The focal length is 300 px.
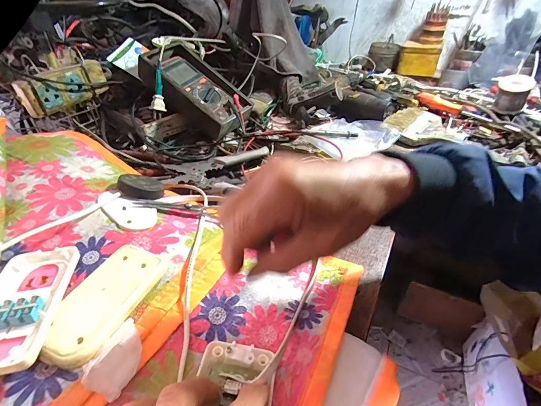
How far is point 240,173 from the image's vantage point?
512 mm

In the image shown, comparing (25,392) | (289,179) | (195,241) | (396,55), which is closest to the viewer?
(289,179)

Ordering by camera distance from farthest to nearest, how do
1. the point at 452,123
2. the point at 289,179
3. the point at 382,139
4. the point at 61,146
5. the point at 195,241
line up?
1. the point at 452,123
2. the point at 382,139
3. the point at 61,146
4. the point at 195,241
5. the point at 289,179

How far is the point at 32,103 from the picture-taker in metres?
0.451

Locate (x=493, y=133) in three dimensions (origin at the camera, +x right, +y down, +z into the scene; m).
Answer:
(0.420, -0.131, 0.588)

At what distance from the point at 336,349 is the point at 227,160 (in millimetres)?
335

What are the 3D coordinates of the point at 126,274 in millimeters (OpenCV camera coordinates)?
(-137, 68, 285)

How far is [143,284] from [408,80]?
31.05 inches

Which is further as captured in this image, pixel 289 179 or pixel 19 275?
pixel 19 275

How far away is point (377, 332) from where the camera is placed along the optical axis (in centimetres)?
117.2

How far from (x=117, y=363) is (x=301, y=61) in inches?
27.73

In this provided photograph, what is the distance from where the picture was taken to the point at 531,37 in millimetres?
713

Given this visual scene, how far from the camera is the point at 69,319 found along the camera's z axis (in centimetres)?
24.4

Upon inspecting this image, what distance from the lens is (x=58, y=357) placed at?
223 millimetres

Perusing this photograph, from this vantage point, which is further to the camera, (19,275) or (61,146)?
(61,146)

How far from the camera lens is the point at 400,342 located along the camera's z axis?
3.763 feet

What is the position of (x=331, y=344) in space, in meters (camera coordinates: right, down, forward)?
(0.052, 0.121, 0.261)

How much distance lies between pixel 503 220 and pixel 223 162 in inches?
14.57

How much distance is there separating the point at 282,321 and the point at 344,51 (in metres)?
0.906

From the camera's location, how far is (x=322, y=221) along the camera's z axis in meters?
0.205

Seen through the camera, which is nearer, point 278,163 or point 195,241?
point 278,163

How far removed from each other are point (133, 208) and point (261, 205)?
233 millimetres

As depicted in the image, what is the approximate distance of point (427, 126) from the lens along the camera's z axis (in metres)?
0.563
